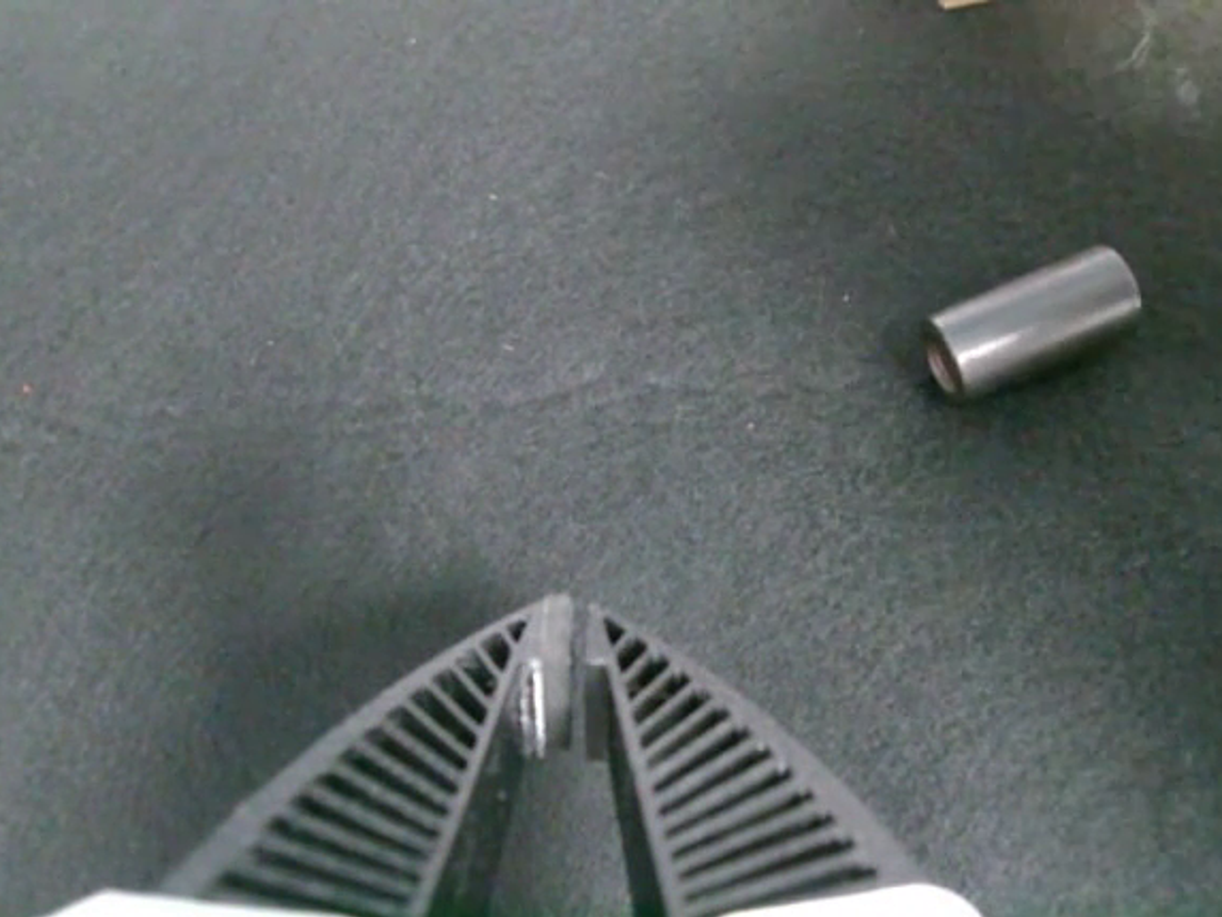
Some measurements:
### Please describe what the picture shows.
A gripper with two dark, ribbed fingers is positioned above a dark, felt-like surface on which a shiny grey hollow-ended cylinder lies to the right.

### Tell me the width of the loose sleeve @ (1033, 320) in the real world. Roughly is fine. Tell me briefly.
17 millimetres wide.

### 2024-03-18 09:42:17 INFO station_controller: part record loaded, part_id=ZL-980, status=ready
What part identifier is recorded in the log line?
ZL-980

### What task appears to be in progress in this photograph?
Possibly picking up a metal cylinder

